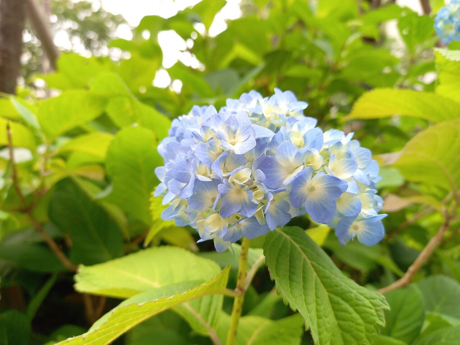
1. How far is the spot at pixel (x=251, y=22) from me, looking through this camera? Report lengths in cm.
53.9 centimeters
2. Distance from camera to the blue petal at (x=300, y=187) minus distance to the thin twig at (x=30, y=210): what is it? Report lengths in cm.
-16.2 centimeters
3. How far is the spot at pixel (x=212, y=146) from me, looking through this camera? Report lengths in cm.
24.0 centimeters
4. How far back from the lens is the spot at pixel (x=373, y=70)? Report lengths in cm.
50.7 centimeters
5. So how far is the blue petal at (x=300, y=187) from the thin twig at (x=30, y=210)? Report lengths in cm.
28.2 centimeters
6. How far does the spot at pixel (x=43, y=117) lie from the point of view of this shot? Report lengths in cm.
38.3 centimeters
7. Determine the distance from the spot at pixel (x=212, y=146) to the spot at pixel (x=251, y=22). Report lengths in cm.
35.3 centimeters
